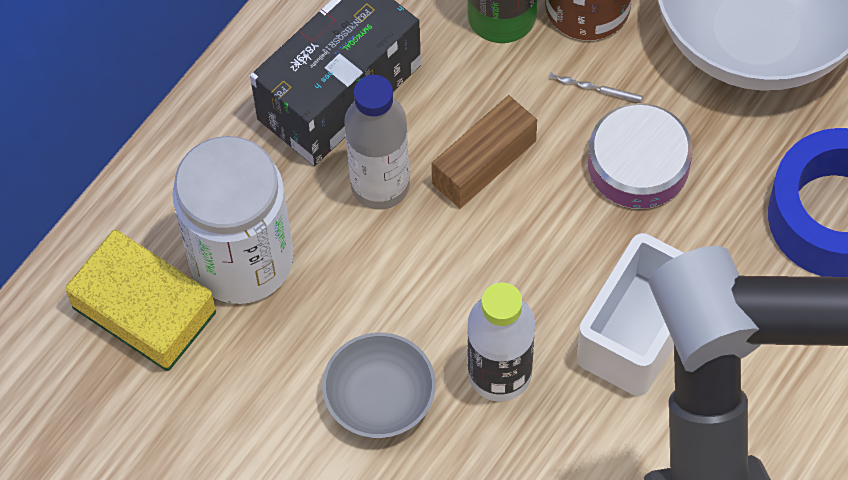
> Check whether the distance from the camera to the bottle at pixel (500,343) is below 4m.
yep
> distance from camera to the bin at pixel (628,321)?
~1.90m
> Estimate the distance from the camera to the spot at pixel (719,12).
~2.02m
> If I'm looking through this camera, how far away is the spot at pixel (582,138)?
~1.97m
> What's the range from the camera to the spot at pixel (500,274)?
~1.92m
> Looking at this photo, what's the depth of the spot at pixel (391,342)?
~1.87m
